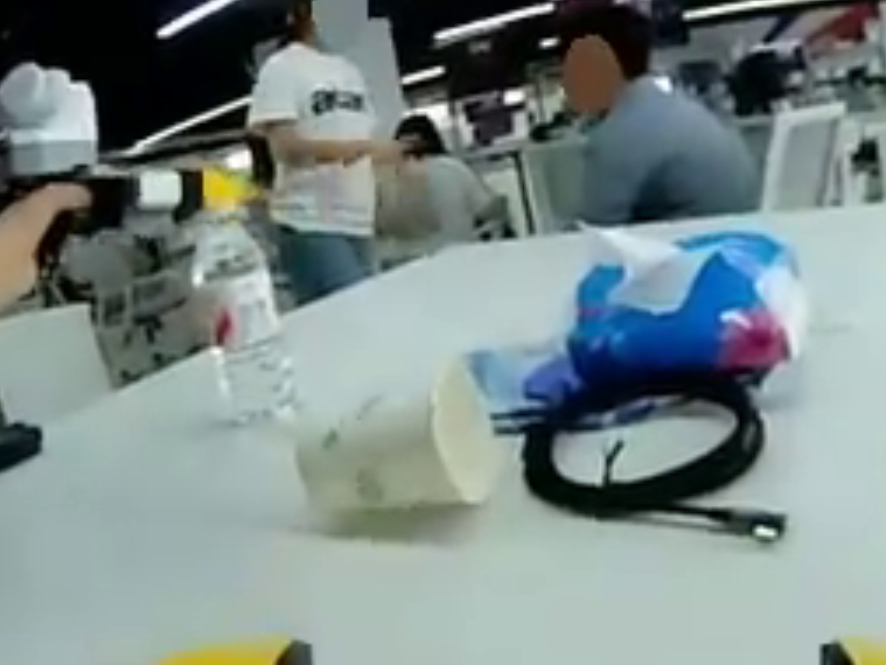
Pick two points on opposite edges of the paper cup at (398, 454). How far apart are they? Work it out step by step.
Physical size ≈ 5.5 cm
Endpoints: (375, 401), (423, 510)
Size in pixels = √((423 − 375)² + (510 − 401)²) = 119 px
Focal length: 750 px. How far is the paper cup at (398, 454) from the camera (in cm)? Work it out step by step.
Distance from the camera = focal length × physical size / size in pixels = 750 × 5.5 / 119 = 34.7 cm
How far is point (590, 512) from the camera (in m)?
0.33
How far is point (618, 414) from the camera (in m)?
0.42
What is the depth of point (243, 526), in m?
0.37
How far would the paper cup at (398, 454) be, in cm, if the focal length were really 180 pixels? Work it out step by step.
Distance from the camera = focal length × physical size / size in pixels = 180 × 5.5 / 119 = 8.3 cm
